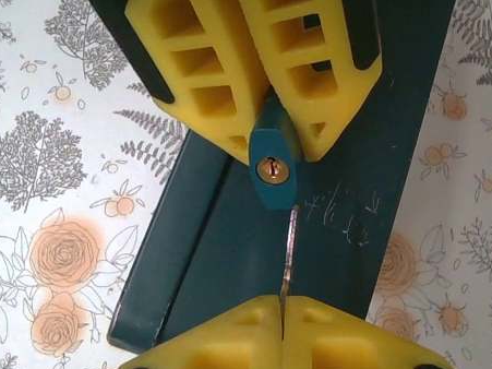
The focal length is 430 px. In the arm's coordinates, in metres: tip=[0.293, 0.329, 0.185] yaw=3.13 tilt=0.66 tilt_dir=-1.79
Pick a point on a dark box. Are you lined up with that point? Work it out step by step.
Dark box: at (405, 112)
Where the gripper would land if lowered straight down: (255, 291)
Gap right in the picture ≈ 0.055 m
Gap up in the picture ≈ 0.062 m
Picture right, in the arm's axes = (cos(yaw), sin(yaw)) = (cos(3.13), sin(3.13)) = (-1.000, 0.012)
Picture up, in the arm's axes = (-sin(yaw), cos(yaw)) = (-0.012, -1.000)
Move = gap right * picture right + gap up * picture up = 0.055 * (-1.000, 0.012) + 0.062 * (-0.012, -1.000) = (-0.056, -0.061) m
Target = tip + move = (0.293, 0.329) + (-0.056, -0.061) = (0.237, 0.268) m
Length of the move = sqrt((-0.056)^2 + (-0.061)^2) = 0.083 m
Lined up (within 0.02 m)? 0.083 >= 0.02, so no
